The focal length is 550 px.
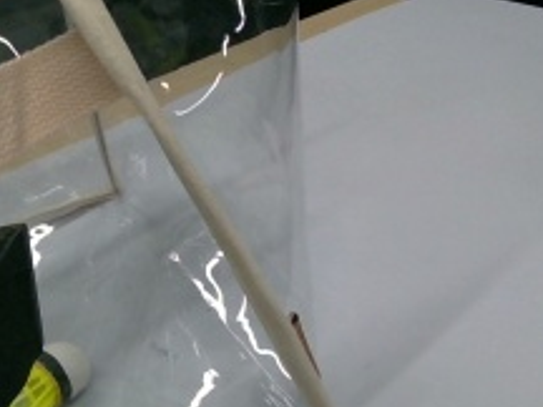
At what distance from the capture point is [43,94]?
170mm

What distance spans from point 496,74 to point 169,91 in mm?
279

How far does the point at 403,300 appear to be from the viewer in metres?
0.270

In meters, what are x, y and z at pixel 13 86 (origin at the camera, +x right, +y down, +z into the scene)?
(-0.076, -0.034, 0.162)

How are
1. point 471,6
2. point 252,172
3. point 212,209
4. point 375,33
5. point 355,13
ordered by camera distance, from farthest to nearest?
point 355,13 → point 471,6 → point 375,33 → point 252,172 → point 212,209

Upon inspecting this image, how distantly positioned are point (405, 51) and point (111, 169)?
298mm

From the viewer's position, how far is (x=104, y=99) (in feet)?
0.576

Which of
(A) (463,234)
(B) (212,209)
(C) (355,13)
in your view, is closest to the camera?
(B) (212,209)

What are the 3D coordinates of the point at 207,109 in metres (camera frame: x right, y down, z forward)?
(-0.053, -0.077, 0.451)

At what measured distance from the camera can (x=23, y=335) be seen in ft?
0.278

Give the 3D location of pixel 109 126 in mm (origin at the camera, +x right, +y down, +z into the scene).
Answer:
(-130, -61, 437)

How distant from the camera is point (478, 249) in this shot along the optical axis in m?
0.297

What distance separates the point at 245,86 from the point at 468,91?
0.185m

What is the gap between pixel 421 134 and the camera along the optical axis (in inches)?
15.73

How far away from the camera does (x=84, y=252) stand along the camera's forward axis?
31.5cm

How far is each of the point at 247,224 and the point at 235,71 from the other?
0.224m

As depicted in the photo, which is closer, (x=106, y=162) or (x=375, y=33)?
(x=106, y=162)

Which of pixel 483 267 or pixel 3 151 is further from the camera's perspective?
pixel 483 267

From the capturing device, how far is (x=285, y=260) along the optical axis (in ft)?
0.982

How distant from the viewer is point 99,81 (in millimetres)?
174

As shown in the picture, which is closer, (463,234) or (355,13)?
(463,234)

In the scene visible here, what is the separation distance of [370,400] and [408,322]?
4.8 centimetres

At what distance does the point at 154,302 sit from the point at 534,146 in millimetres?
274
